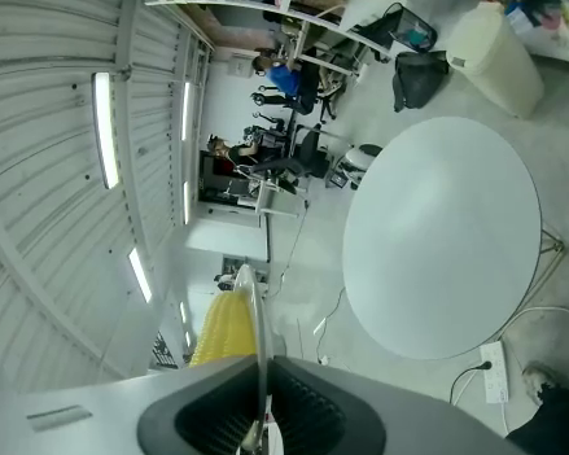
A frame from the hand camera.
[INFO] spatial distance the bench at (440, 237) to the surface at (281, 139): 2.96 meters
[INFO] depth of the bench at (440, 237): 0.30 meters
[INFO] depth to the surface at (169, 101): 3.14 meters
[INFO] the surface at (152, 248)-the surface at (281, 139) closer to camera: the surface at (281, 139)
[INFO] camera depth of the surface at (222, 240): 4.80 meters
[INFO] the surface at (165, 223) range from camera: 4.05 meters
[INFO] sensor-to-surface at (315, 135) distance: 1.82 meters
